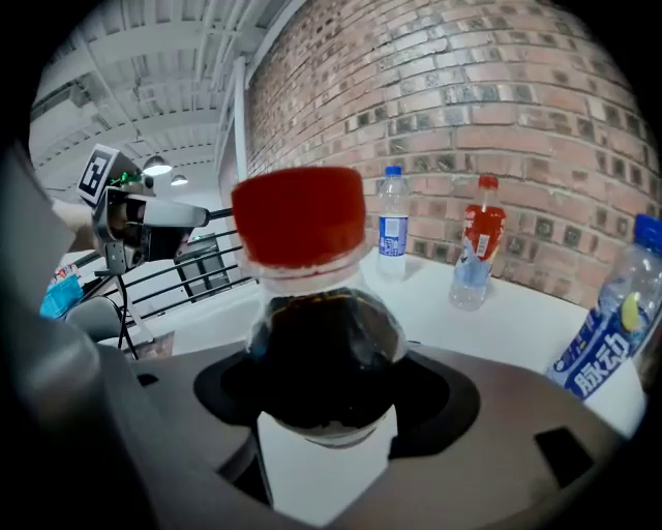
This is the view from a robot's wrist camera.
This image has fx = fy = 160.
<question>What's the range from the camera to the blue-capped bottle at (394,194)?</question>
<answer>roughly 26.6cm</answer>
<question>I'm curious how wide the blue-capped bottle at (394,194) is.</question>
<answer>roughly 5.4cm</answer>
